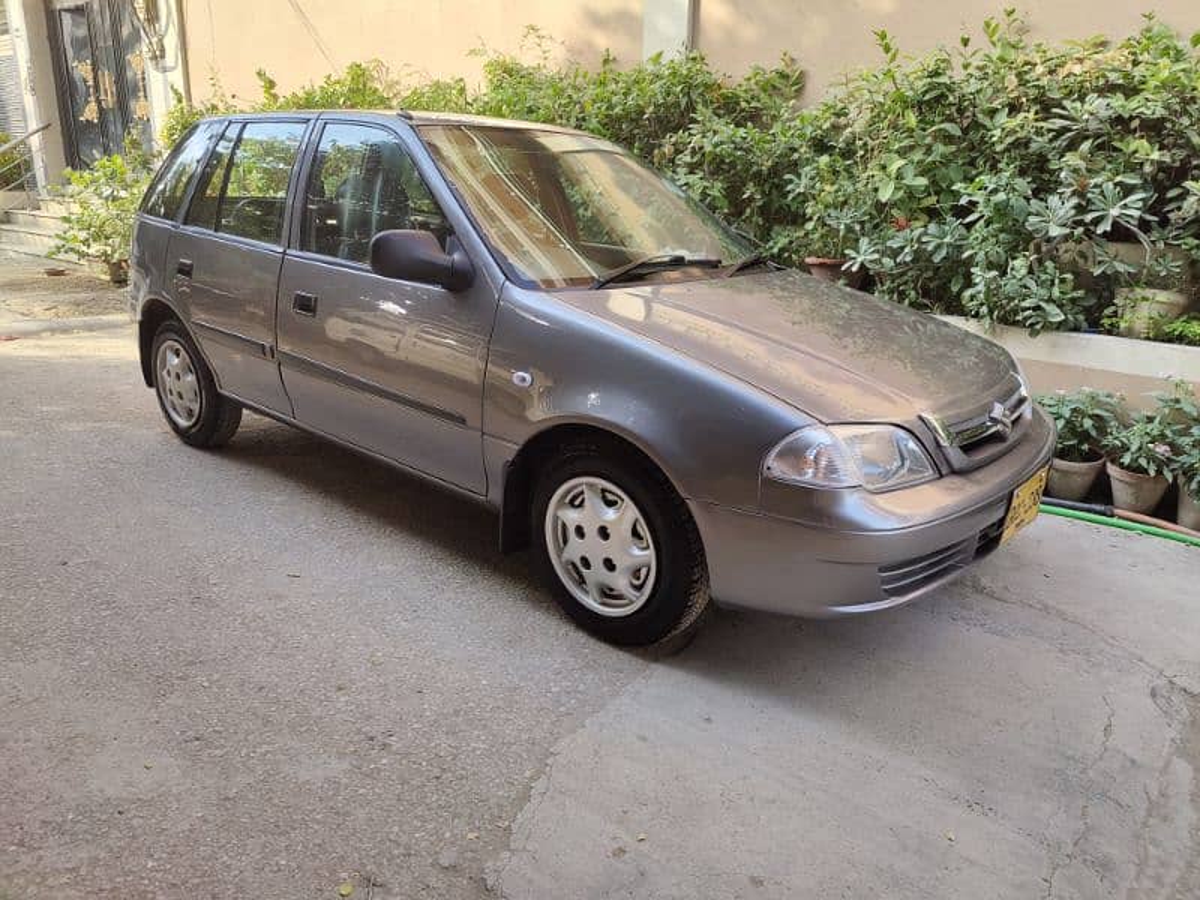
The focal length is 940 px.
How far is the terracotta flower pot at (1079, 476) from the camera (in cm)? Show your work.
Edge pixels: (1049, 471), (1102, 470)
Physical size ≈ 24.7 cm
Size in pixels = sqrt((1102 - 1049)^2 + (471 - 470)^2) = 53 px
Depth = focal length * physical size / size in pixels = 940 * 24.7 / 53 = 438.1 cm
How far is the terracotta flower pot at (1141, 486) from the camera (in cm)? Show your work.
Edge pixels: (1105, 470), (1169, 487)
Physical size ≈ 29.6 cm
Size in pixels = sqrt((1169 - 1105)^2 + (487 - 470)^2) = 66 px
Depth = focal length * physical size / size in pixels = 940 * 29.6 / 66 = 421.6 cm
